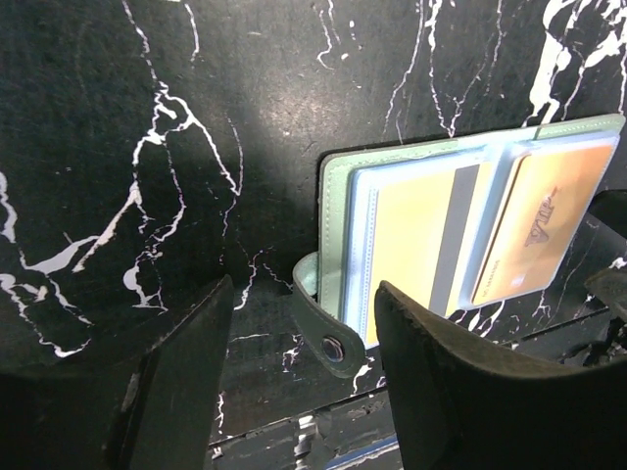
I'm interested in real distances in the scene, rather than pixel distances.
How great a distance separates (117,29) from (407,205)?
111 mm

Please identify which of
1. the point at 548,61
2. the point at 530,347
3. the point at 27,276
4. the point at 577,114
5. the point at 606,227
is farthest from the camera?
the point at 530,347

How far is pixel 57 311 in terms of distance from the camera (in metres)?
0.13

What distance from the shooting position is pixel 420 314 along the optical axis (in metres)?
0.10

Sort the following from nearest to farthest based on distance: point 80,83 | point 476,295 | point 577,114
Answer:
point 80,83
point 577,114
point 476,295

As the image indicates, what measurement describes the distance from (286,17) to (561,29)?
0.371 feet

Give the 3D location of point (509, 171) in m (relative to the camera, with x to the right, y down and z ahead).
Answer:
(0.087, -0.028, 0.163)

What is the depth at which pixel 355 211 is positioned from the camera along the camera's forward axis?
144 millimetres

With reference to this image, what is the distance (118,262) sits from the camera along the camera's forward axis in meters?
0.13

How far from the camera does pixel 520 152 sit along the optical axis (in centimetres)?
16.0

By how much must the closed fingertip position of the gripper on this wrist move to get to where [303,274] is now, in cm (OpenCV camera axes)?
(0.0, -0.4, 0.9)

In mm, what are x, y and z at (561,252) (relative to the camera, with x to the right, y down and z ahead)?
(141, 8, 210)

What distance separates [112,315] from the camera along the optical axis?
13.7 centimetres

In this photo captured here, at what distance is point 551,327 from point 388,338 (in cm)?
24.1

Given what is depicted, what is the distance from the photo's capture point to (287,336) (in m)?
0.18

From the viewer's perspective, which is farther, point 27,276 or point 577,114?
point 577,114

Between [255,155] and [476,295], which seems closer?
[255,155]

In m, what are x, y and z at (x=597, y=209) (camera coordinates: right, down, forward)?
(0.163, -0.016, 0.213)

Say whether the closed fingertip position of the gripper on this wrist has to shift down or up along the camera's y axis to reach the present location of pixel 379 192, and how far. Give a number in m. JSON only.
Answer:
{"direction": "up", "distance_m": 0.036}

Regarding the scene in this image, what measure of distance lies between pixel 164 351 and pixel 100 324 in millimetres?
74

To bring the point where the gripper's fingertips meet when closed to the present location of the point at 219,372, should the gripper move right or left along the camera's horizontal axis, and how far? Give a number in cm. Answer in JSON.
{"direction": "left", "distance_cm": 2.7}

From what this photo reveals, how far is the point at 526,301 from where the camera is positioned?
251mm

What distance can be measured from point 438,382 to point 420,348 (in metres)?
0.01

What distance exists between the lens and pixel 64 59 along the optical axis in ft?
0.31

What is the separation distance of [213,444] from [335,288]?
0.12 m

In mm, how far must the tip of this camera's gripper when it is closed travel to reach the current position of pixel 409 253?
51
